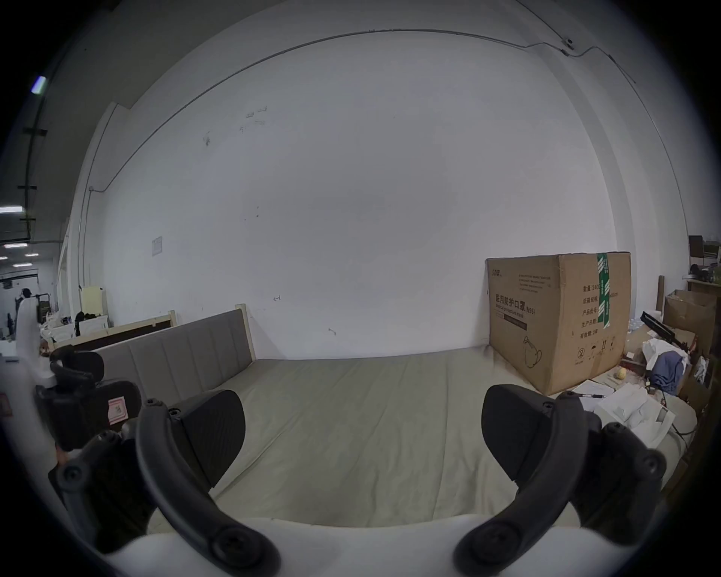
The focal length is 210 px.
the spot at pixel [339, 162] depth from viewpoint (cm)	112.3
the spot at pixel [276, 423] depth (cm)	61.5
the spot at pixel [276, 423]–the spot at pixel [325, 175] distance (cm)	126.1
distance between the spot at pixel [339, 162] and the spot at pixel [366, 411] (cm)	126.9
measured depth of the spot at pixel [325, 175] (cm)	114.1
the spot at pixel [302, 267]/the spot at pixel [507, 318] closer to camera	spot at pixel [507, 318]
